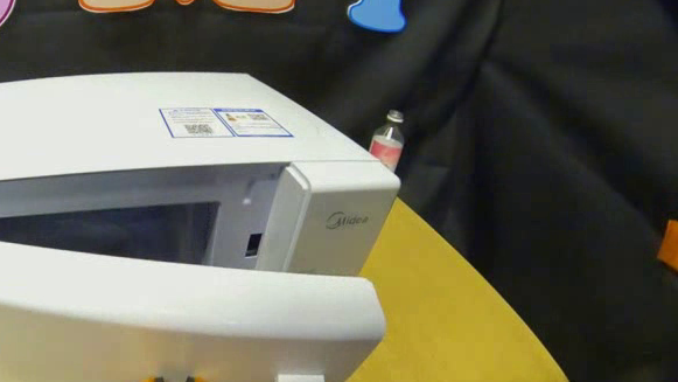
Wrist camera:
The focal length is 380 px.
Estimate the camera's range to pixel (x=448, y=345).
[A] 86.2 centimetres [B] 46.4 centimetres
B
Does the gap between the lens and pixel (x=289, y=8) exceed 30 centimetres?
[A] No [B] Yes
B
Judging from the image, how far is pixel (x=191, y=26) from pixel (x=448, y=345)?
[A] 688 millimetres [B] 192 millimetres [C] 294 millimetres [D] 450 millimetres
A
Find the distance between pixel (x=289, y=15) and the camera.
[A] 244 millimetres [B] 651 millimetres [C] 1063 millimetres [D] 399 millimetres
B
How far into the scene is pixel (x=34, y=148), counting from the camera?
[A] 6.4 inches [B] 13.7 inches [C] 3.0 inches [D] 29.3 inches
A
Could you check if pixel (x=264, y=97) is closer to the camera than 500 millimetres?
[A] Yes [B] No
A
